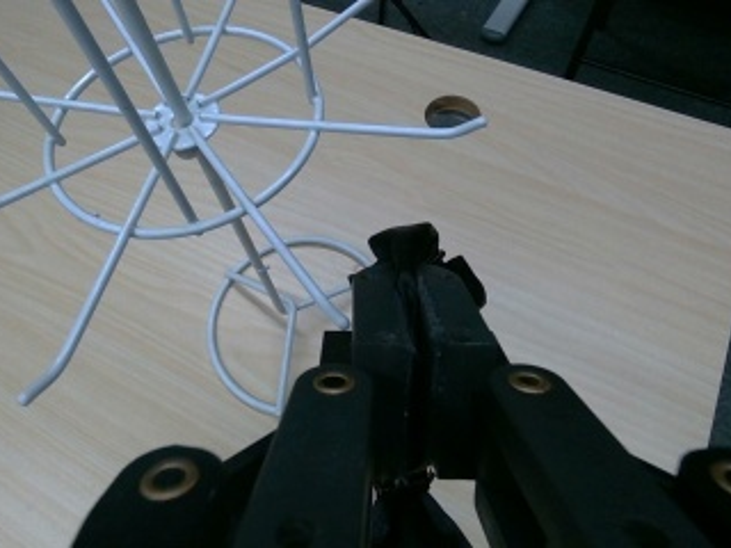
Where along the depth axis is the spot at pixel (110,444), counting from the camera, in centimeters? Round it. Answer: 32 centimeters from the camera.
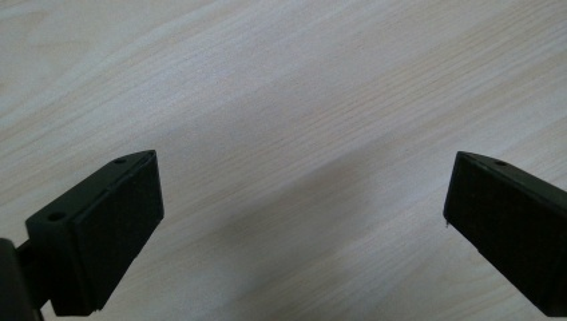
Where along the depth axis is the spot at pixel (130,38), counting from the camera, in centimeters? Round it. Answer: 13 centimeters from the camera.
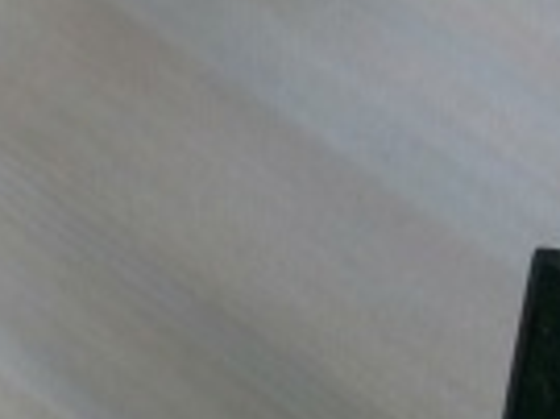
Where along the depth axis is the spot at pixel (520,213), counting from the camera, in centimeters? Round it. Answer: 20 centimeters from the camera.
